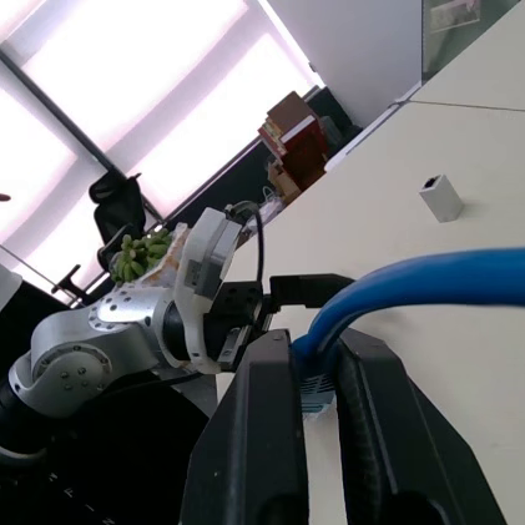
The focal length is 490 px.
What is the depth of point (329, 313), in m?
0.08
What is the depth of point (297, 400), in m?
0.07
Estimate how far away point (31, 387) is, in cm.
34.0
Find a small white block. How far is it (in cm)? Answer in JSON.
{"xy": [439, 196], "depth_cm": 41.8}
